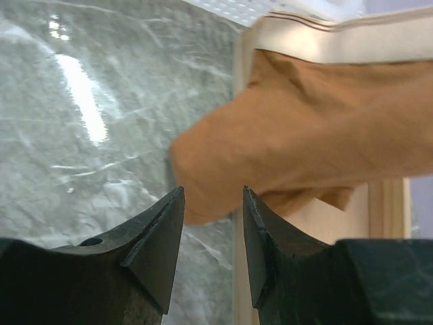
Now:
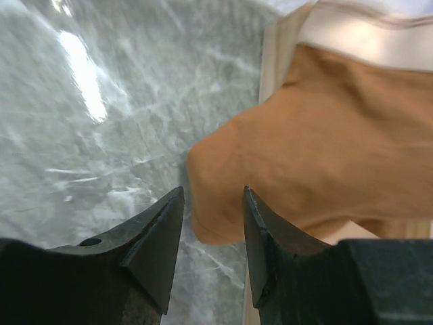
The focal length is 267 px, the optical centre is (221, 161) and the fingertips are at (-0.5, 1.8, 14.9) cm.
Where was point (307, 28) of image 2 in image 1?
[262, 36]
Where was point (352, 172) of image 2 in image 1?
[296, 148]
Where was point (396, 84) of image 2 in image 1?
[327, 75]
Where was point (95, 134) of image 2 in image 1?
[91, 135]
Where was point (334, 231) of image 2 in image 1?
[300, 207]
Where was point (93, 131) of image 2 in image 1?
[89, 133]
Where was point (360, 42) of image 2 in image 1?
[301, 45]
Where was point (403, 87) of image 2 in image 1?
[333, 77]
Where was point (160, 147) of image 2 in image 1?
[147, 145]
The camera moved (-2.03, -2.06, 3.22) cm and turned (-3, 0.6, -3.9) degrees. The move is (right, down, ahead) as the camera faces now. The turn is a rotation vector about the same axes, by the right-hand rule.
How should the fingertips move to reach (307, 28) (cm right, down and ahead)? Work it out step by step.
In image 1: (262, 36)
Lens distortion: small
Corrected for the turn = (262, 36) rotated by (3, -0.6, 3.9) degrees = (269, 22)
Disparity in x = 269 − 307 = -38 px
Pixels from centre = 269 − 221 = 48 px
Depth = (focal length × move right − pixels from centre × move ahead) ÷ disparity = (267 × (-2.03) − 48 × 3.22) ÷ (-38) = (-542.01 − 154.56) ÷ (-38) = -696.57 ÷ (-38) = 18.3 cm
Right of the camera = (x − centre x) × depth ÷ focal length = (307 − 221) × 18.3 ÷ 267 = 5.9 cm
Down from the camera = (y − centre y) × depth ÷ focal length = (28 − 161) × 18.3 ÷ 267 = -9.1 cm
Offset = (right, down, depth) − fingertips = (5.9, -9.1, 18.3) − (-0.5, 1.8, 14.9) = (6.4, -10.9, 3.4) cm
Between the fingers? no
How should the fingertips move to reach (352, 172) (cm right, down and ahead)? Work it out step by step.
In image 1: (296, 148)
Lens distortion: small
Corrected for the turn = (296, 148) rotated by (3, -0.6, 3.9) degrees = (294, 139)
Disparity in x = 294 − 352 = -58 px
Pixels from centre = 294 − 221 = 73 px
Depth = (focal length × move right − pixels from centre × move ahead) ÷ disparity = (267 × (-2.03) − 73 × 3.22) ÷ (-58) = (-542.01 − 235.06) ÷ (-58) = -777.07 ÷ (-58) = 13.4 cm
Right of the camera = (x − centre x) × depth ÷ focal length = (352 − 221) × 13.4 ÷ 267 = 6.6 cm
Down from the camera = (y − centre y) × depth ÷ focal length = (172 − 161) × 13.4 ÷ 267 = 0.6 cm
Offset = (right, down, depth) − fingertips = (6.6, 0.6, 13.4) − (-0.5, 1.8, 14.9) = (7.1, -1.2, -1.5) cm
Between the fingers? no
